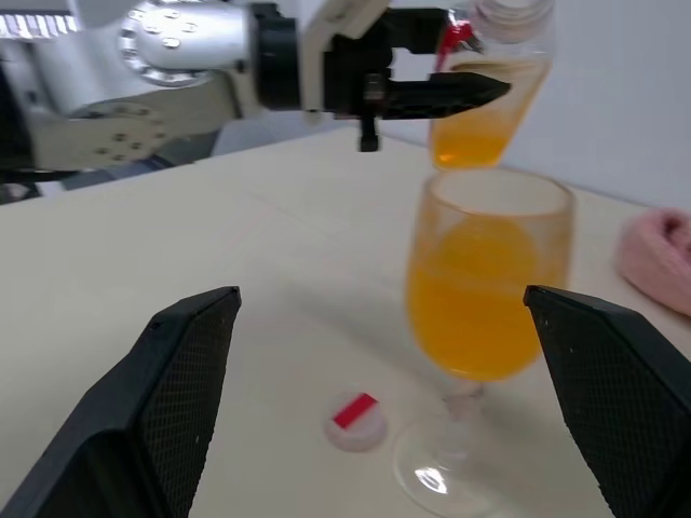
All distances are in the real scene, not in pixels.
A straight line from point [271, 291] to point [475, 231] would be 0.264 m long.
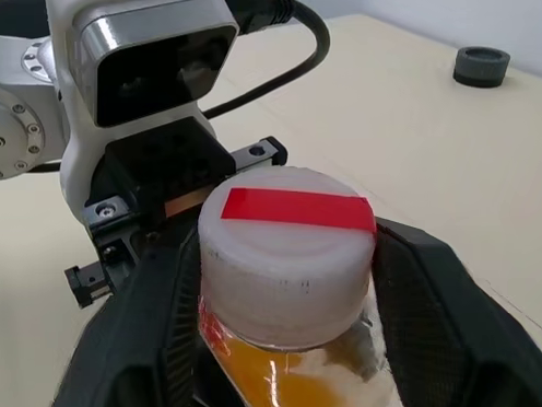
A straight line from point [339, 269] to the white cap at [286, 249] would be 0.011 m long.
